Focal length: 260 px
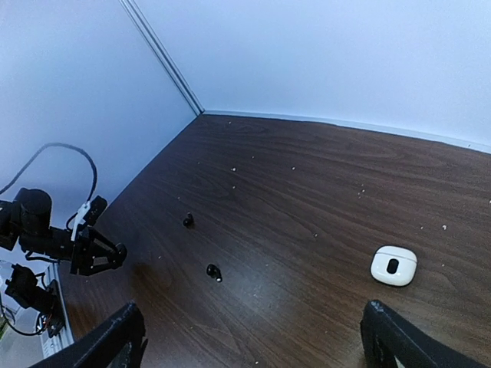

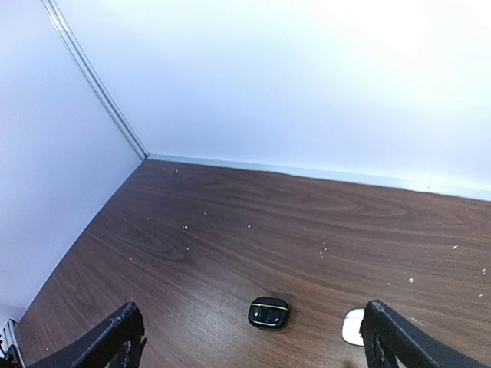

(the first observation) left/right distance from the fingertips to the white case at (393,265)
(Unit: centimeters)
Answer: Right 16.1 centimetres.
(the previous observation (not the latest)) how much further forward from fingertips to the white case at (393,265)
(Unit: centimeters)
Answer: 13.3 centimetres.
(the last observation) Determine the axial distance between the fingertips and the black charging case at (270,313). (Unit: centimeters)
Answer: 15.1 centimetres.
